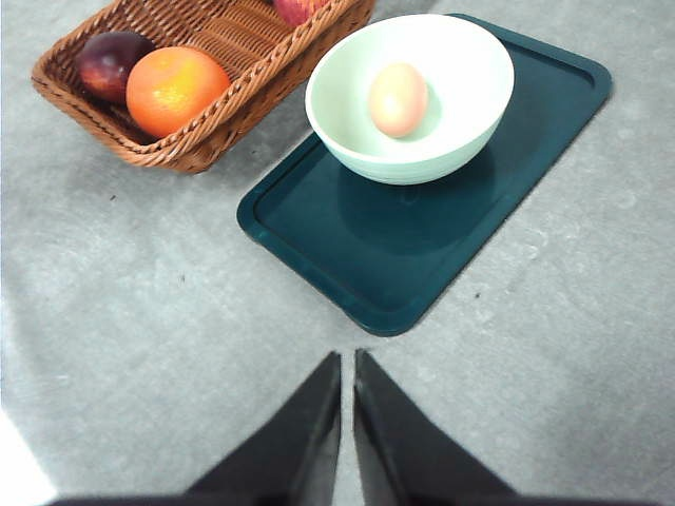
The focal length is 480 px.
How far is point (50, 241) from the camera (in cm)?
38.4
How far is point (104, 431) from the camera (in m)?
0.299
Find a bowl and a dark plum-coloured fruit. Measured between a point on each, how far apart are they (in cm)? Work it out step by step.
Bowl: at (465, 65), depth ~ 34.0 cm
Dark plum-coloured fruit: at (107, 60), depth ~ 37.7 cm
Offset in the image plane ~ 27.3 cm
Depth offset = 37.7 - 34.0 = 3.7 cm
Total distance = sqrt(offset in the image plane**2 + depth offset**2) = sqrt(27.3**2 + 3.7**2) = 27.5 cm
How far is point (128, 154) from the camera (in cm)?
32.7
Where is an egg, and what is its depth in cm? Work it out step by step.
Location: (399, 94)
Edges: (374, 123), (421, 77)
Size in pixels = sqrt((421 - 374)**2 + (123 - 77)**2) = 66 px
True size ~ 4.5 cm
Depth = focal length * true size / size in pixels = 480 * 4.5 / 66 = 32.7 cm
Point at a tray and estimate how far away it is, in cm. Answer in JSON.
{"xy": [381, 247], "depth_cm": 32.3}
